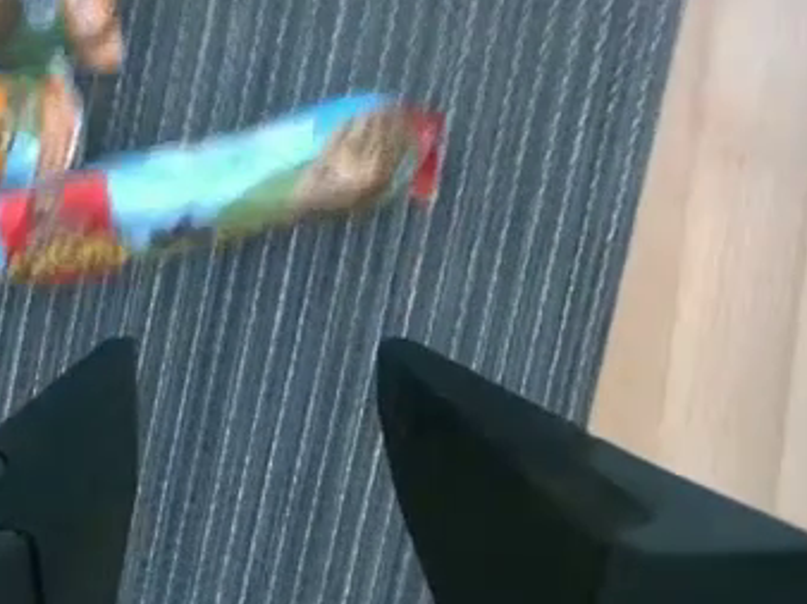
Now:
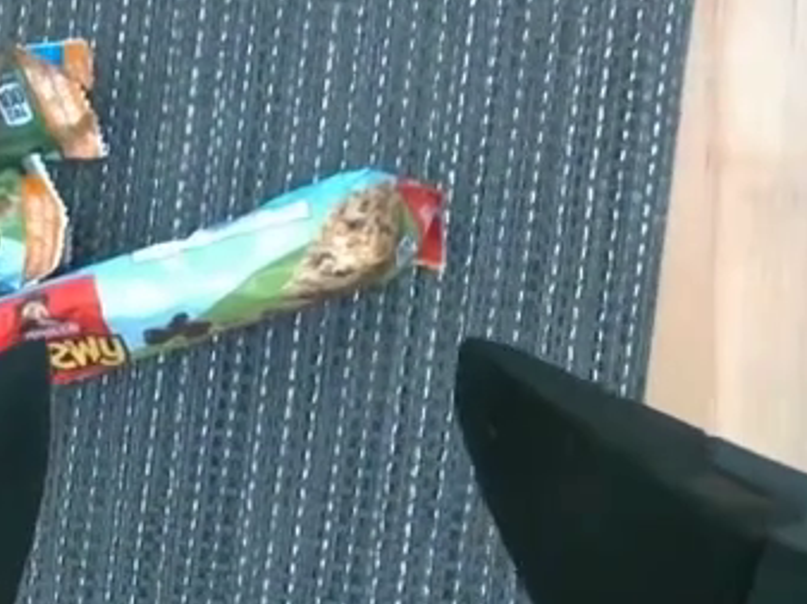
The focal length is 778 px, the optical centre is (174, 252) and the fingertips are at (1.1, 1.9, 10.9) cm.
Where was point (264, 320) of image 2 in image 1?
[263, 234]
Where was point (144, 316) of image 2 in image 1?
[151, 217]
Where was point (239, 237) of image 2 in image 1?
[248, 149]
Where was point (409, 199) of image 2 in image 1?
[409, 129]
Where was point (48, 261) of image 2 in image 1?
[61, 157]
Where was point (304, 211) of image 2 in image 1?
[310, 128]
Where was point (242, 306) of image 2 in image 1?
[245, 214]
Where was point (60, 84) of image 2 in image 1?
out of view
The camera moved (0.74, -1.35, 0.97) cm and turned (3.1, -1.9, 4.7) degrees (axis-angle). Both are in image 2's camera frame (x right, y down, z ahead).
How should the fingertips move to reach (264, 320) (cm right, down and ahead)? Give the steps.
Same point in image 1: (263, 234)
Lens distortion: small
Corrected for the turn = (263, 234) rotated by (-3.1, 1.9, -4.7) degrees = (289, 268)
Parallax in y = 268 - 320 = -52 px
Pixels from centre = 268 - 252 = 16 px
Depth = (focal length * move down - pixels from centre * move ahead) / parallax = (778 * (-1.35) - 16 * 0.97) / (-52) = (-1050.3 - 15.52) / (-52) = -1065.82 / (-52) = 20.5 cm
Right of the camera = (x - centre x) * depth / focal length = (264 - 174) * 20.5 / 778 = 2.4 cm
Down from the camera = (y - centre y) * depth / focal length = (320 - 252) * 20.5 / 778 = 1.8 cm
From the fingertips = (right, down, depth) - fingertips = (2.4, 1.8, 20.5) - (1.1, 1.9, 10.9) = (1.3, -0.1, 9.6) cm
Between the fingers? no
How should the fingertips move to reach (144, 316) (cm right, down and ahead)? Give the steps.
Same point in image 1: (151, 217)
Lens distortion: small
Corrected for the turn = (151, 217) rotated by (-3.1, 1.9, -4.7) degrees = (176, 260)
Parallax in y = 260 - 316 = -56 px
Pixels from centre = 260 - 252 = 8 px
Depth = (focal length * move down - pixels from centre * move ahead) / parallax = (778 * (-1.35) - 8 * 0.97) / (-56) = (-1050.3 - 7.76) / (-56) = -1058.06 / (-56) = 18.9 cm
Right of the camera = (x - centre x) * depth / focal length = (144 - 174) * 18.9 / 778 = -0.7 cm
Down from the camera = (y - centre y) * depth / focal length = (316 - 252) * 18.9 / 778 = 1.6 cm
From the fingertips = (right, down, depth) - fingertips = (-0.7, 1.6, 18.9) - (1.1, 1.9, 10.9) = (-1.8, -0.3, 8.0) cm
Between the fingers? no
